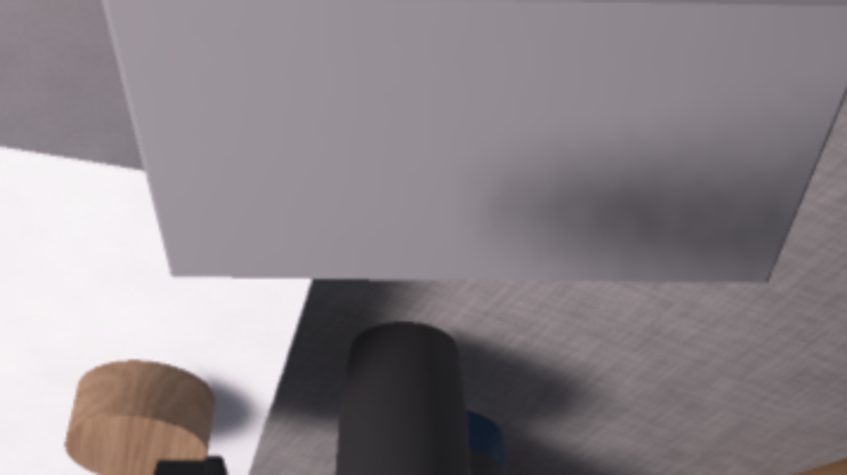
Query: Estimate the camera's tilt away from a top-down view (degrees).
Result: 51 degrees.
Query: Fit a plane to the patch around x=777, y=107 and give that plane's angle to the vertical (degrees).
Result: 90 degrees.
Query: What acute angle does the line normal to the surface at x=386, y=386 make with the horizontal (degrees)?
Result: 3 degrees.
